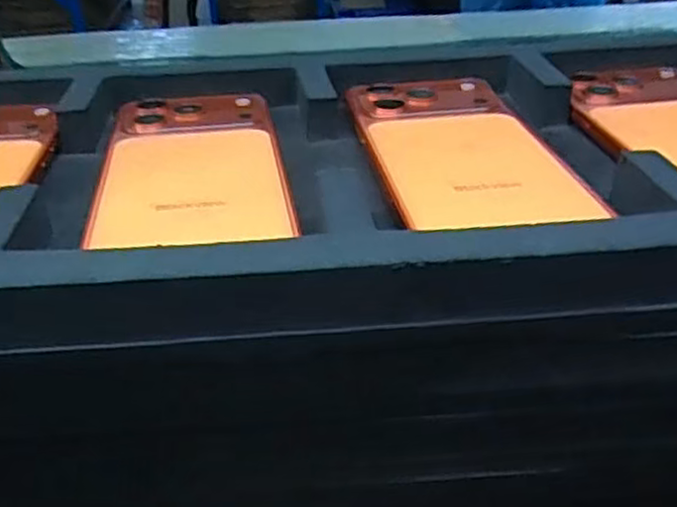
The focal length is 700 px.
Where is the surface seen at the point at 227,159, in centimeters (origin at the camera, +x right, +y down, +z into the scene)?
(-4.7, -4.0, 29.8)

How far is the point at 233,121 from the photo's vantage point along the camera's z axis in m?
0.337

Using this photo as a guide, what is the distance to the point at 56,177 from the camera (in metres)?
0.305

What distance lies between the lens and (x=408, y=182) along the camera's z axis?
0.277 m

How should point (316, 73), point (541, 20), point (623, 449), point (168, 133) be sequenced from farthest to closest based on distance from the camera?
point (541, 20), point (316, 73), point (168, 133), point (623, 449)

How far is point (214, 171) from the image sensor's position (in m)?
0.289

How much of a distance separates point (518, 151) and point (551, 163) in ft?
0.056

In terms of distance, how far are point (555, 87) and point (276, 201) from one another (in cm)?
15.9

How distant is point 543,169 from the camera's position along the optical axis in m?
0.284

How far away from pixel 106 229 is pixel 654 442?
22.5cm

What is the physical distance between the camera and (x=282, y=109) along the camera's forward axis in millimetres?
360

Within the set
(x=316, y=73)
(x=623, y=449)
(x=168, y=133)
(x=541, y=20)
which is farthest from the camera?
(x=541, y=20)

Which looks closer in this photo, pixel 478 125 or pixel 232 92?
pixel 478 125

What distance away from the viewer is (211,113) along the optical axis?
34.4 centimetres

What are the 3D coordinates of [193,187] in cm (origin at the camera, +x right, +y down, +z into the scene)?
(-5.7, -2.6, 27.7)

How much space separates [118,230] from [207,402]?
9.0 centimetres

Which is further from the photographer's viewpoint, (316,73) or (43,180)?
(316,73)

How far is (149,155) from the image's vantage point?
0.994 feet

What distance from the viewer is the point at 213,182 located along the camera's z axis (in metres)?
0.281

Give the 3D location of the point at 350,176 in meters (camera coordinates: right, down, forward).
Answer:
(0.005, -0.033, 0.299)

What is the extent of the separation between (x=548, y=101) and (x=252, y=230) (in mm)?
174

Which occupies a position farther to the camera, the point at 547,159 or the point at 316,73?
the point at 316,73

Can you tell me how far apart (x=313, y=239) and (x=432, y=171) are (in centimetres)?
6.8
